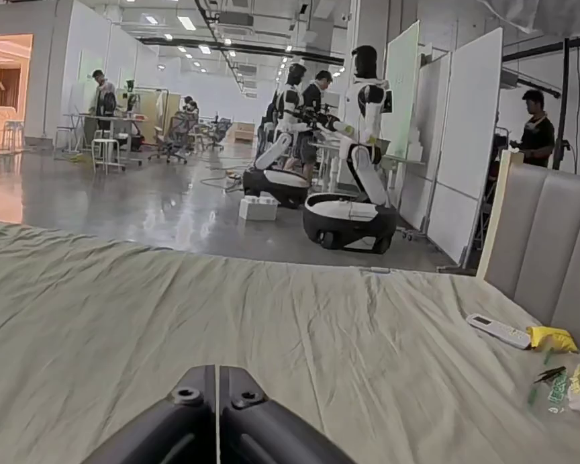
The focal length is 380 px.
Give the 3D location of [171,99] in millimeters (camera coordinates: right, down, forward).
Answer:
(-2068, -2367, 6283)

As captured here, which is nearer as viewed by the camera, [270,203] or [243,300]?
[243,300]

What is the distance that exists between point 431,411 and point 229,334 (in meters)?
0.334

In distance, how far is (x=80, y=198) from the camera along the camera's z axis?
10.904 feet

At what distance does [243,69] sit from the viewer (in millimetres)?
6657

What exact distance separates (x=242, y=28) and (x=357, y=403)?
7581 mm

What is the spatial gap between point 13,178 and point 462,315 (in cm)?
467.0

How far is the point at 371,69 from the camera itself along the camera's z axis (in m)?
2.733

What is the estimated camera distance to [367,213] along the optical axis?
2803 mm

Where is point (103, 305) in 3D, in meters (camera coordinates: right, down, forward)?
(-0.321, 0.133, 0.602)

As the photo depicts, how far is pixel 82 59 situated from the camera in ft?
18.844

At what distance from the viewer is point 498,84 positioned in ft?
7.393

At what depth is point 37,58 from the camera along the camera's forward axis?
5296 mm

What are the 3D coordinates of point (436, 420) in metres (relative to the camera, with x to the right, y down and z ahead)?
(0.207, 0.254, 0.465)

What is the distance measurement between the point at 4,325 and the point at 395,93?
13.678 feet

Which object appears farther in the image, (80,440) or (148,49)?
(148,49)

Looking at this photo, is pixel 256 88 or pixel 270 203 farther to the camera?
pixel 256 88

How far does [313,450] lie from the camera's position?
7.4cm

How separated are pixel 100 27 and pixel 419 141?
20.165ft

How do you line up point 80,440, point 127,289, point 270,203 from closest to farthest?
point 80,440 → point 127,289 → point 270,203

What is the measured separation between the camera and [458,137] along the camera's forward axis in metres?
2.939

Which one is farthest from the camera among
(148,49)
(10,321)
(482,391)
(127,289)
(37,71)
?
(148,49)

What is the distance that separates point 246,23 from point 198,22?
98.9 cm
